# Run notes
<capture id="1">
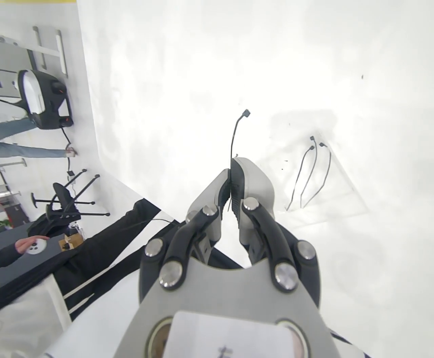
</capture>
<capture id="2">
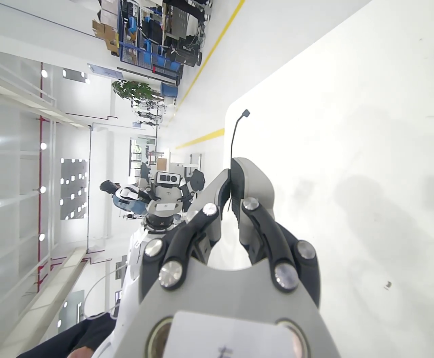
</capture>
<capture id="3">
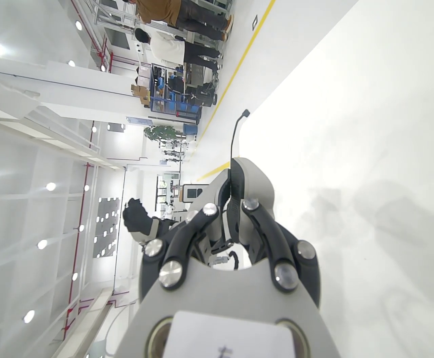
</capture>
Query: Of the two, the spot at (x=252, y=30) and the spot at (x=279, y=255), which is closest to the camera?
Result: I'd say the spot at (x=279, y=255).
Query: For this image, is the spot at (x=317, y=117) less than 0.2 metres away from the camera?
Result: no
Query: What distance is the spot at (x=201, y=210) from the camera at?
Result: About 0.086 metres.
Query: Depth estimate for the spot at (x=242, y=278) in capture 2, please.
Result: 0.059 metres or so.
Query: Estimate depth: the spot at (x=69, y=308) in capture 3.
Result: Its depth is about 4.583 metres.
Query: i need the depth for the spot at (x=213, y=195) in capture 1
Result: Around 0.099 metres.
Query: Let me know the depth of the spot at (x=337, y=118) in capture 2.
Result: 0.249 metres.
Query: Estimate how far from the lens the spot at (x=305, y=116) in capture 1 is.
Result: That's 0.180 metres.
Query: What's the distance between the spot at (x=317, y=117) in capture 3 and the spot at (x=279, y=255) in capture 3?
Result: Around 0.291 metres, point to point.
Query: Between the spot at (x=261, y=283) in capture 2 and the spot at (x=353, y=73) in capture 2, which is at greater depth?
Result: The spot at (x=353, y=73) in capture 2 lies farther out.
